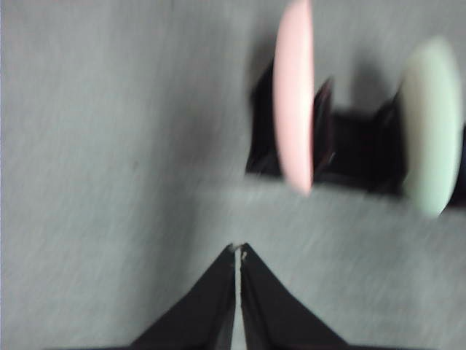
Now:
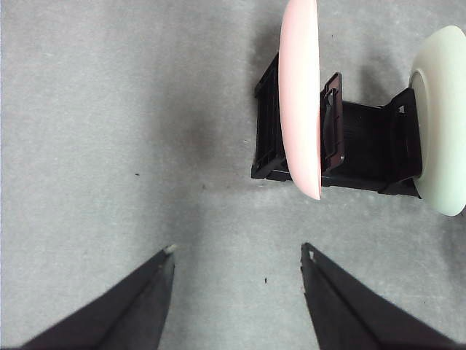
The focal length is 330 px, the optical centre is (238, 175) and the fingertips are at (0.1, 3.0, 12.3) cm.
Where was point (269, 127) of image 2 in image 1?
[264, 126]
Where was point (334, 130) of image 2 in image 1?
[326, 129]
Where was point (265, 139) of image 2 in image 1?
[260, 136]
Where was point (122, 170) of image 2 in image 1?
[122, 160]
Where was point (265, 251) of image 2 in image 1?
[257, 242]
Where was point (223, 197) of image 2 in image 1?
[218, 189]
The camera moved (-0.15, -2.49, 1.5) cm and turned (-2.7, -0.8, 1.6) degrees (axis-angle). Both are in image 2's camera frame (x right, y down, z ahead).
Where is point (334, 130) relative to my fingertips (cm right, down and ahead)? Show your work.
In image 1: (326, 129)
Lens distortion: small
Without the rotation = (326, 129) rotated by (2.7, 0.8, -1.6) degrees = (330, 110)
Parallax in y = 110 − 130 = -20 px
Pixels from centre = 110 − 175 = -65 px
Depth = (focal length × move down − pixels from centre × move ahead) ÷ parallax = (330 × (-2.49) − (-65) × 1.5) ÷ (-20) = (-821.7 − (-97.5)) ÷ (-20) = -724.2 ÷ (-20) = 36.2 cm
Right of the camera = (x − centre x) × depth ÷ focal length = (334 − 238) × 36.2 ÷ 330 = 10.5 cm
Down from the camera = (y − centre y) × depth ÷ focal length = (130 − 175) × 36.2 ÷ 330 = -4.9 cm
Offset = (right, down, depth) − fingertips = (10.5, -4.9, 36.2) − (0.1, 3.0, 12.3) = (10.4, -7.9, 23.9) cm
Between the fingers? no
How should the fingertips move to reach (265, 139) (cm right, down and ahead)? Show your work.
In image 1: (260, 136)
Lens distortion: small
Without the rotation = (260, 136) rotated by (2.7, 0.8, -1.6) degrees = (263, 119)
Parallax in y = 119 − 139 = -20 px
Pixels from centre = 119 − 175 = -56 px
Depth = (focal length × move down − pixels from centre × move ahead) ÷ parallax = (330 × (-2.49) − (-56) × 1.5) ÷ (-20) = (-821.7 − (-84)) ÷ (-20) = -737.7 ÷ (-20) = 36.9 cm
Right of the camera = (x − centre x) × depth ÷ focal length = (265 − 238) × 36.9 ÷ 330 = 3.0 cm
Down from the camera = (y − centre y) × depth ÷ focal length = (139 − 175) × 36.9 ÷ 330 = -4.0 cm
Offset = (right, down, depth) − fingertips = (3.0, -4.0, 36.9) − (0.1, 3.0, 12.3) = (2.9, -7.0, 24.6) cm
Between the fingers? no
